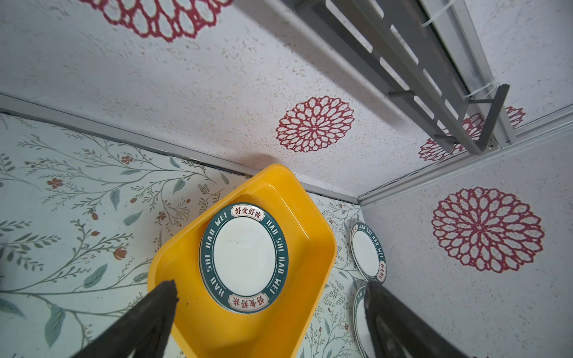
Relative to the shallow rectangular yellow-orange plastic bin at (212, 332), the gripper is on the right.
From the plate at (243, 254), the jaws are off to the right as seen in the photo.
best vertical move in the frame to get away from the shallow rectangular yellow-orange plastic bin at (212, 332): up
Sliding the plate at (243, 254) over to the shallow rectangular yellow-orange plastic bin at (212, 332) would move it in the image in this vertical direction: down.
